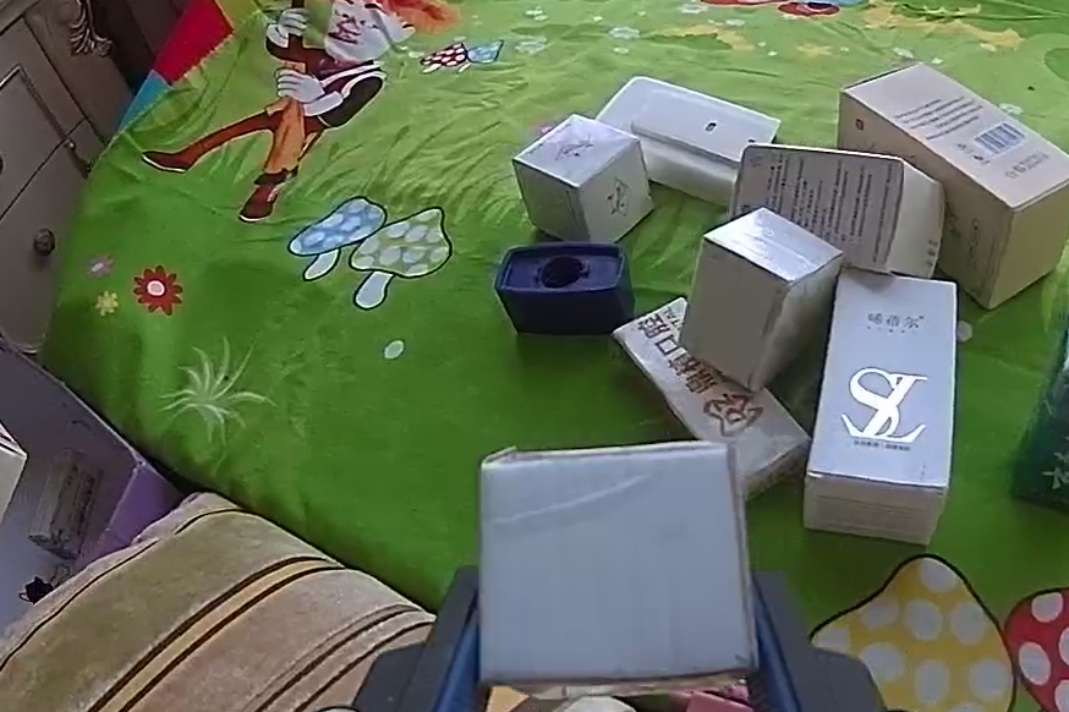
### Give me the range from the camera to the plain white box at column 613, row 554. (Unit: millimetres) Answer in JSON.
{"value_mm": 102}

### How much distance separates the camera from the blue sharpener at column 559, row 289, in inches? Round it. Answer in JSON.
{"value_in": 12}

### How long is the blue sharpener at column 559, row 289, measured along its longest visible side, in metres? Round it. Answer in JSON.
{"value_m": 0.05}

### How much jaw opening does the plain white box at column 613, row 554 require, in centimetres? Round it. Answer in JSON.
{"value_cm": 4}

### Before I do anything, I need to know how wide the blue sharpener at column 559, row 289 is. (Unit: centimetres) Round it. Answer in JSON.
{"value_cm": 4}

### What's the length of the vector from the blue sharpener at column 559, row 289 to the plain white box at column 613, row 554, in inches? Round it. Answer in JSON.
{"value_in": 8}

